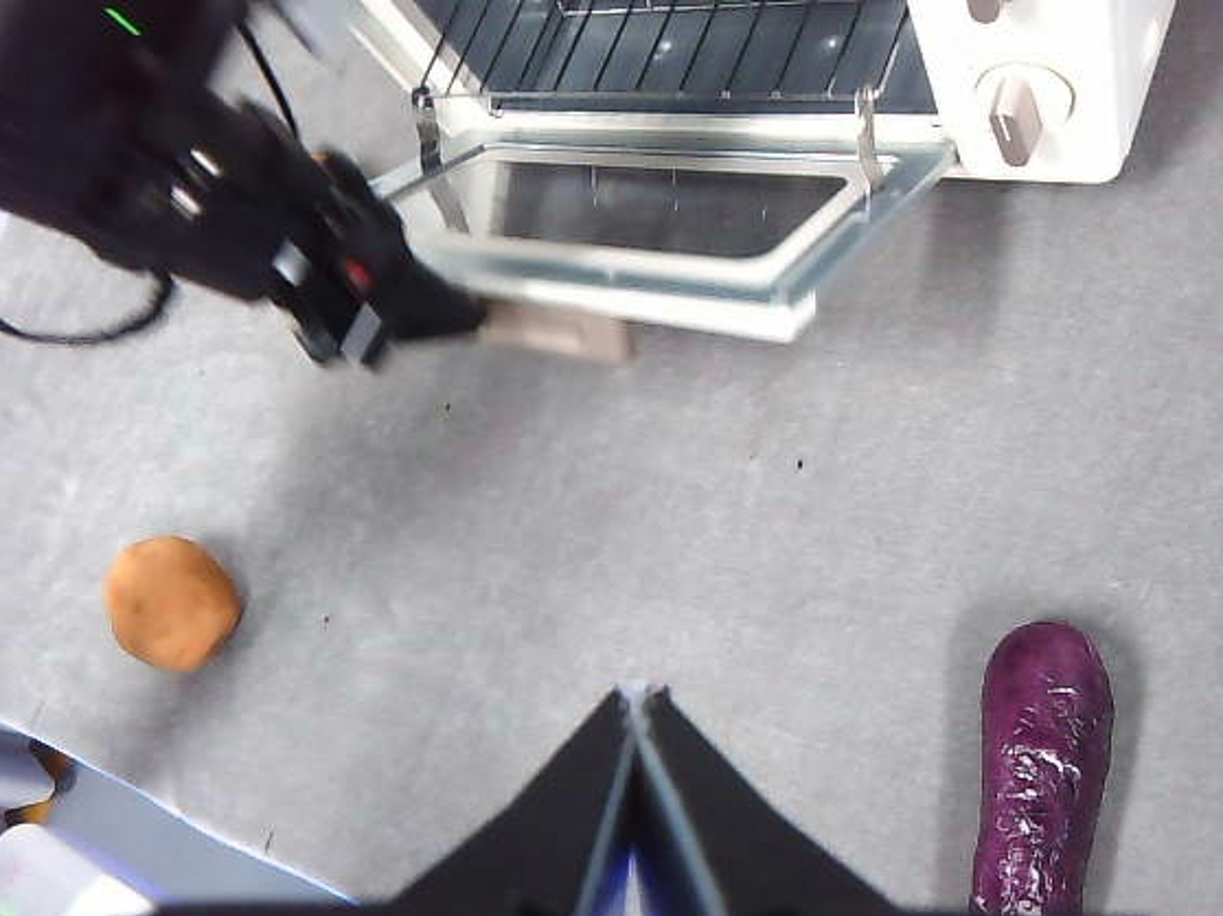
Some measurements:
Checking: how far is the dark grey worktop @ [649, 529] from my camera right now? 0.483 m
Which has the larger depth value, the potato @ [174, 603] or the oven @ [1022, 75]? the potato
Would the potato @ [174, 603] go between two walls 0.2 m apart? yes
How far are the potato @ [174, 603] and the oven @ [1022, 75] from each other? 0.478 m
